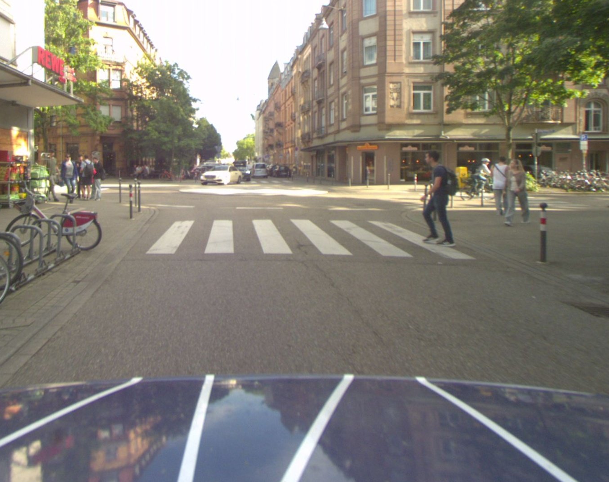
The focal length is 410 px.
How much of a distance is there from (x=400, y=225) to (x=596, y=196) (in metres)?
15.5

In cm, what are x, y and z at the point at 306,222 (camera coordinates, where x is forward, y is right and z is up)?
(1125, -6, 50)

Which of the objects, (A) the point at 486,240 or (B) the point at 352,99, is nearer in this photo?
(A) the point at 486,240

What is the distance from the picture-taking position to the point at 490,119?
30870 mm

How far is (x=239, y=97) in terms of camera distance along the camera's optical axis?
43673 millimetres

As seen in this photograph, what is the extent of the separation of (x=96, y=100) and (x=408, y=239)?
37.1m

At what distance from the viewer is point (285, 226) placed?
1031cm

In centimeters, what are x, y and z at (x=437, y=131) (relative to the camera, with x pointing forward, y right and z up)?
(3037, 886, 768)

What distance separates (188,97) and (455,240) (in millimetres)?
31582

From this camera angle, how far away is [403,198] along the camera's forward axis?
19.1 metres

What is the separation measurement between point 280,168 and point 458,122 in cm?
2189

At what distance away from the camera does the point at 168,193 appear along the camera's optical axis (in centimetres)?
1991

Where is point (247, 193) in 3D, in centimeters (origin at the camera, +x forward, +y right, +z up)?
(1909, -273, 217)

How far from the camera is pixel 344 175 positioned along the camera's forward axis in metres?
35.5

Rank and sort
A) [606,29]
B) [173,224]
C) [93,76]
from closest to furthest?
[173,224] → [606,29] → [93,76]

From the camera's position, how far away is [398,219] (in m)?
12.6

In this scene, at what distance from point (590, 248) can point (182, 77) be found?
32064 mm

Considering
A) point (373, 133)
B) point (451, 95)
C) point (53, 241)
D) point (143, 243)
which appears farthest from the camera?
point (373, 133)

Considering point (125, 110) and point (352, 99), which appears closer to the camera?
point (352, 99)

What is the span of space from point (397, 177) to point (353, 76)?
8080 mm

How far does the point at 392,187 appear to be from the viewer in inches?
1069

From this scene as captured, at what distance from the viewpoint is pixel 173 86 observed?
127 feet
